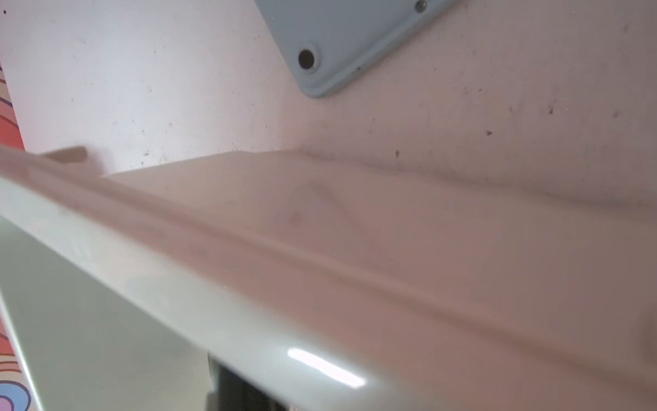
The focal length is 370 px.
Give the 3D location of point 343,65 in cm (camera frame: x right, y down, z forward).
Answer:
(0.4, -5.7, 17.7)

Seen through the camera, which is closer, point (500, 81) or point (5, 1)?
point (500, 81)

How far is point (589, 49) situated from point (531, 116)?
0.89 inches

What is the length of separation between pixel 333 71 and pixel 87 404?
0.594 ft

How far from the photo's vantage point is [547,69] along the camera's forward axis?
0.493 ft

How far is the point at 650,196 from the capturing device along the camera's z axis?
0.475 ft

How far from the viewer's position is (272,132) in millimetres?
215

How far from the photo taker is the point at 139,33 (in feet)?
0.830

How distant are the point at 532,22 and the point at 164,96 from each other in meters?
0.214

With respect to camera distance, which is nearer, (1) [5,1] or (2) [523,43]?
(2) [523,43]

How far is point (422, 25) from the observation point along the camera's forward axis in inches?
6.43

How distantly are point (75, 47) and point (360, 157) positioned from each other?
0.907 feet

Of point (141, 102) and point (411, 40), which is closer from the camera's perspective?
point (411, 40)

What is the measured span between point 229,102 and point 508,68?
0.145 metres

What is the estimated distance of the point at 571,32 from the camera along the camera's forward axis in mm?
145

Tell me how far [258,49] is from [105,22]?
0.502 feet

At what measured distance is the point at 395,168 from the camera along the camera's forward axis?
7.27 inches

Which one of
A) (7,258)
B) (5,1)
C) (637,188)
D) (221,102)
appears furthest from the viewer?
(5,1)

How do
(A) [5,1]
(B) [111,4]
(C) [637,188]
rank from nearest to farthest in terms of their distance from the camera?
(C) [637,188] < (B) [111,4] < (A) [5,1]

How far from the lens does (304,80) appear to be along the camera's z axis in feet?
0.613

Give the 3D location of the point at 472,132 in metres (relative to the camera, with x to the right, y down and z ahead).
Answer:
(0.055, -0.026, 0.166)

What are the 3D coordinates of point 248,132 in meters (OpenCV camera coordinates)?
(-0.050, -0.040, 0.226)

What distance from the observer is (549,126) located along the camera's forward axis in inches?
6.05
